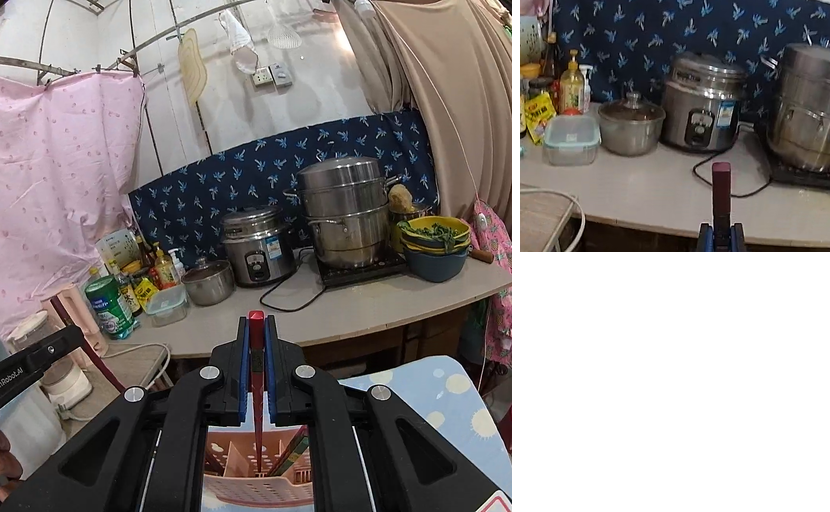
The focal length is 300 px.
Comparing the rice cooker @ (704, 107) with the counter @ (643, 188), the object at greater depth is the rice cooker.
Relative to the camera, the steel steamer pot @ (823, 107) sits at a depth of 664 mm.
The actual distance between the counter @ (643, 188) and the steel steamer pot @ (823, 107) is close to 481 mm.
The distance from the camera to pixel (776, 20) is 941 mm.
Taking depth into account, the rice cooker @ (704, 107) and pixel (542, 158) are 455 mm apart.
The camera is separated from pixel (810, 37) by 946 mm.
